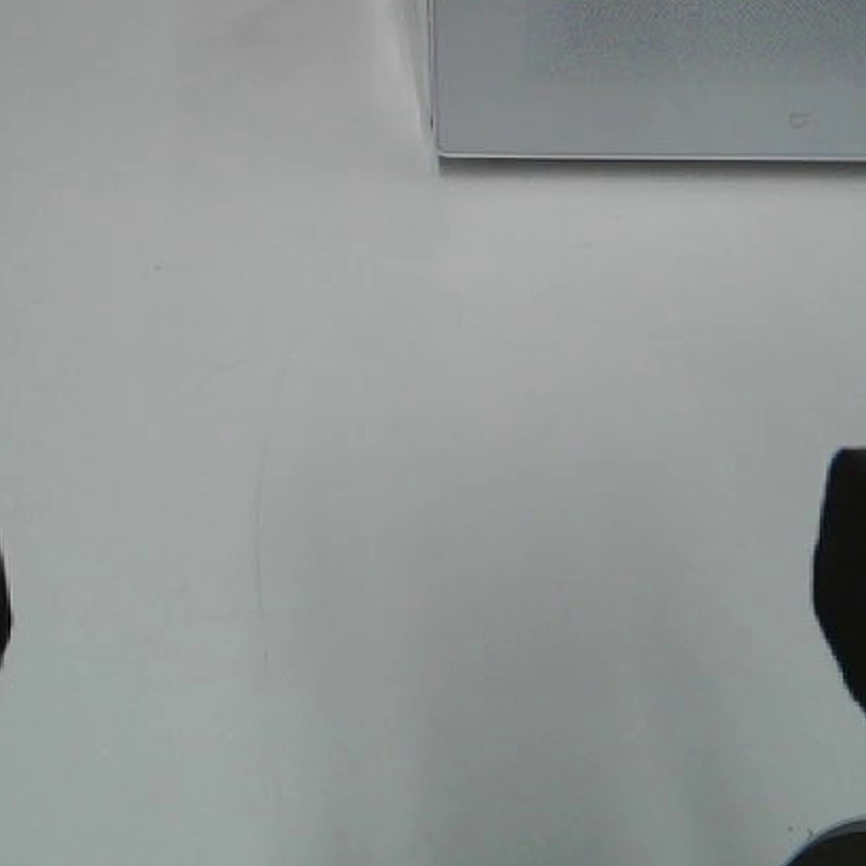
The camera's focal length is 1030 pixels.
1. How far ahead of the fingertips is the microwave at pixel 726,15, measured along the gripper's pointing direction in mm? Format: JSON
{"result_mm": 291}
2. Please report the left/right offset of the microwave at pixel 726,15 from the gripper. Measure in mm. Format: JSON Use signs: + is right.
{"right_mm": 118}
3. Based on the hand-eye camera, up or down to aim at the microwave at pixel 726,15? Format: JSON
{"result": "up"}
